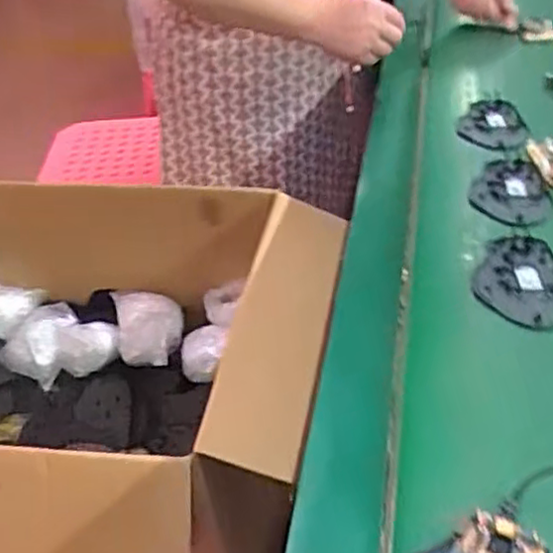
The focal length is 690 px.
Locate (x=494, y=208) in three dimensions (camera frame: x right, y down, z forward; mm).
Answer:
(203, -63, 637)

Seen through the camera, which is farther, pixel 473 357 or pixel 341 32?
pixel 341 32

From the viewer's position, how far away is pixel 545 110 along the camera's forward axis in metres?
0.871

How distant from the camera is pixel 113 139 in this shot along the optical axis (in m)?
1.487

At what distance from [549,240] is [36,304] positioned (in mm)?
738

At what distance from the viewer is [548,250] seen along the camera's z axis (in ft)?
1.920

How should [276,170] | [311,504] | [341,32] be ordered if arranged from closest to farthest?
[311,504], [341,32], [276,170]

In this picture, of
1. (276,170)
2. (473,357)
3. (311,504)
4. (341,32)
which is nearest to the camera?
(311,504)

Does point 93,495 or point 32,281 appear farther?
point 32,281

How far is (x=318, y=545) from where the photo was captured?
14.87 inches

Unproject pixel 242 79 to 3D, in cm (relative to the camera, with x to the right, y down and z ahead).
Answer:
(-4.8, -27.7, 97.5)

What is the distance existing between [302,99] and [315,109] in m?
0.026

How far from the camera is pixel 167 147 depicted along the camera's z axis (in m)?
1.062

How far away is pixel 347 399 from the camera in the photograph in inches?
17.31

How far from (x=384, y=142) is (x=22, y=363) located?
0.583 m

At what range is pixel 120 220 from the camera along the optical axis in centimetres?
92.0

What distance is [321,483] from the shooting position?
0.404 meters

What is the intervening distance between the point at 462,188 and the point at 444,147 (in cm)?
9.6

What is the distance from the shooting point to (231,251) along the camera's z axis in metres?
0.956

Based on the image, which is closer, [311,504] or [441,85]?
[311,504]

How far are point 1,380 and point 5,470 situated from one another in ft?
1.395

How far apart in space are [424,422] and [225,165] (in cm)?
60.4

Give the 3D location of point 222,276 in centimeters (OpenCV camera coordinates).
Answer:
(-7.8, 0.1, 100.9)
